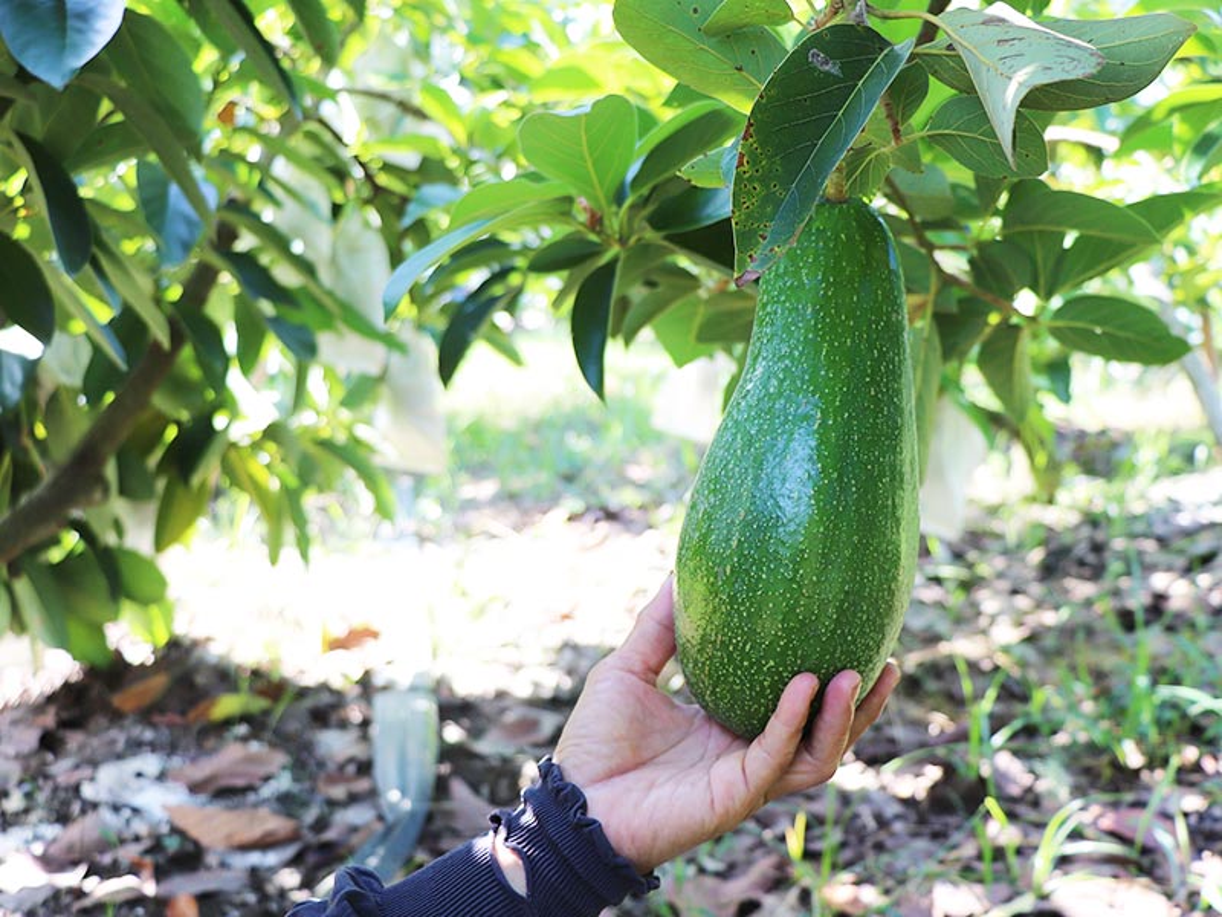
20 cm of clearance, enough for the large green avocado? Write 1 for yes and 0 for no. 1
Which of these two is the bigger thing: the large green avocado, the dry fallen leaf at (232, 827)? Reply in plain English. The large green avocado, in real size.
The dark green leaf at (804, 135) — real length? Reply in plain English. I'd say 11.1 cm.
